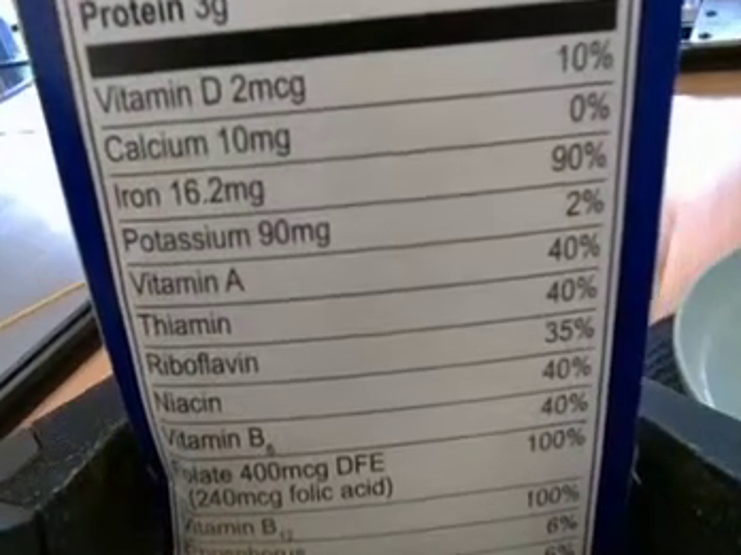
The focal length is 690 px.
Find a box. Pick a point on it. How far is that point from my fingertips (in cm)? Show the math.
Where the fingertips would meet: pixel (360, 367), depth ≈ 11.0 cm
Box: pixel (352, 241), depth ≈ 6.1 cm
Ahead = object depth - fingertip depth = 6.1 - 11.0 = -4.9 cm
Right of the fingertips ≈ -0.5 cm
Down from the fingertips ≈ -2.0 cm
Total distance = sqrt(ahead^2 + right^2 + down^2) = sqrt((-4.9)^2 + (-0.5)^2 + (-2.0)^2) = 5.3 cm
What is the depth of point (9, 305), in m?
2.264
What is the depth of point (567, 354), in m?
0.065
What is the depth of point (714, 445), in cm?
7.0
